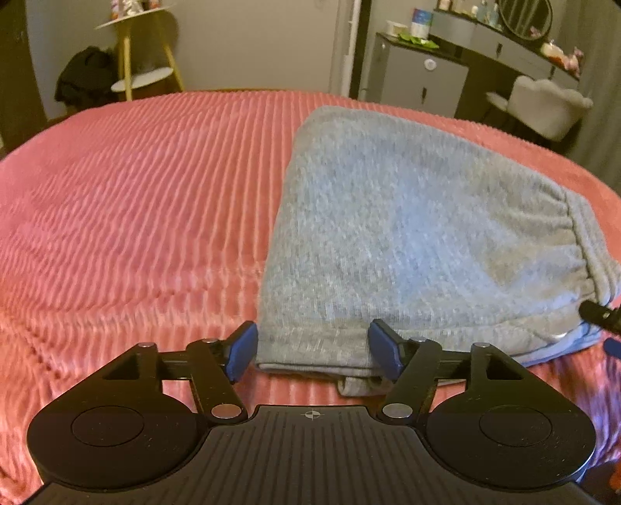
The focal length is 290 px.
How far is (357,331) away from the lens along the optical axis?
0.491 ft

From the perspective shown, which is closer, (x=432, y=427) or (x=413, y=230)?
(x=432, y=427)

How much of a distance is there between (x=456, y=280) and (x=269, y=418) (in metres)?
0.167

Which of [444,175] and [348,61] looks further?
[348,61]

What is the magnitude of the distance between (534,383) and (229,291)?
0.636 ft

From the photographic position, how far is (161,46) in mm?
1183

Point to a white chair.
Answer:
[543,104]

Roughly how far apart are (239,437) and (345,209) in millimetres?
176

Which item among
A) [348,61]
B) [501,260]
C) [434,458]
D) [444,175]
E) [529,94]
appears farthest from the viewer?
[348,61]

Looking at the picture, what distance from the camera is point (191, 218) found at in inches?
9.89

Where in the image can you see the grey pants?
[408,232]

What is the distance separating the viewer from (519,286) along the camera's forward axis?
0.590 ft

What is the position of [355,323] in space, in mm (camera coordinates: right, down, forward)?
(23, 32, 153)

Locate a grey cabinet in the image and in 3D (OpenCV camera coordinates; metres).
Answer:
(419, 78), at (0.495, -0.841, 1.084)

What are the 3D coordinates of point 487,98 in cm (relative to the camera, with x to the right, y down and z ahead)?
(91.9, -85.5, 114.9)

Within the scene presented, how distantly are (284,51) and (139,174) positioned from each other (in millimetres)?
1523

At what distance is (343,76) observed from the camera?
1.300 meters

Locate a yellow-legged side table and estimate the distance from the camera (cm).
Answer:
[143,74], 121.3 cm

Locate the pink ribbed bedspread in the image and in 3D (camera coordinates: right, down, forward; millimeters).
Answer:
[136,194], at (-188, -74, 269)

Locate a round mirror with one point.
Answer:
(523, 15)

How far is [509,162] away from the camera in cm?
24.7

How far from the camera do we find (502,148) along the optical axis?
1.360ft

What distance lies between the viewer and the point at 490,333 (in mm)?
144
